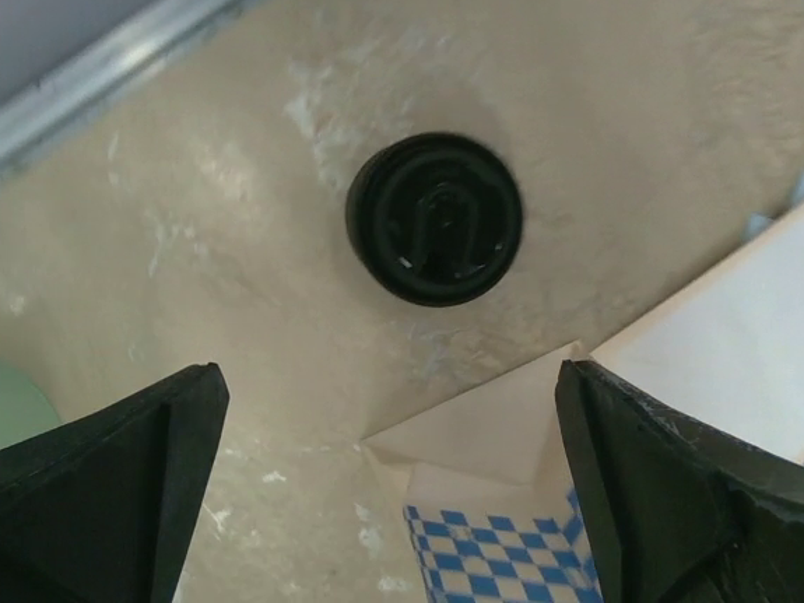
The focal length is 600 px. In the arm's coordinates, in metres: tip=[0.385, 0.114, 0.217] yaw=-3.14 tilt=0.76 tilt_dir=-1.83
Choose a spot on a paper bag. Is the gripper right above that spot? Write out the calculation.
Paper bag: at (512, 567)
Going straight down, the gripper lands at: (322, 277)
Error right in the image ~ 0.070 m
Error up in the image ~ -0.113 m
Image right, in the arm's axes = (cos(yaw), sin(yaw)) = (cos(-3.14), sin(-3.14)) = (-1.000, -0.002)
Image up, in the arm's axes = (-sin(yaw), cos(yaw)) = (0.002, -1.000)
Move = error right * image right + error up * image up = 0.070 * (-1.000, -0.002) + (-0.113) * (0.002, -1.000) = (-0.070, 0.113) m
Goal = tip + move = (0.385, 0.114) + (-0.070, 0.113) = (0.315, 0.227) m
Distance to move = sqrt((-0.070)**2 + 0.113**2) = 0.133 m
Lined up (within 0.02 m)? 0.133 >= 0.02, so no
